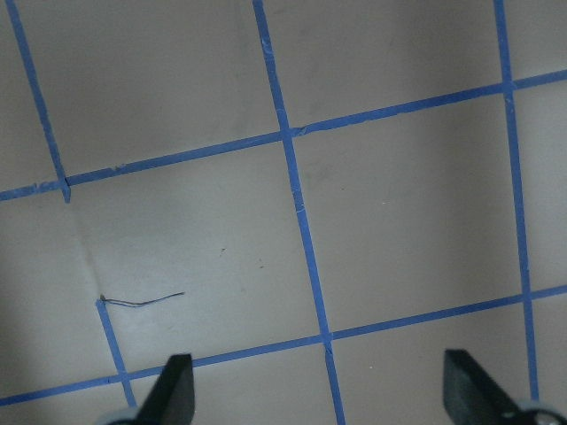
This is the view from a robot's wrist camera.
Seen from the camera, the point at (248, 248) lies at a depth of 462 millimeters.
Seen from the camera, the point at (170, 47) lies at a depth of 418 millimeters.
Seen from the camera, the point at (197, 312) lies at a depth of 475 millimeters.
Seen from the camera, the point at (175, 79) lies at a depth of 424 millimeters.
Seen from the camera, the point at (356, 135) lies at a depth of 439 millimeters.
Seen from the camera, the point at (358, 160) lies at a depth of 445 millimeters.
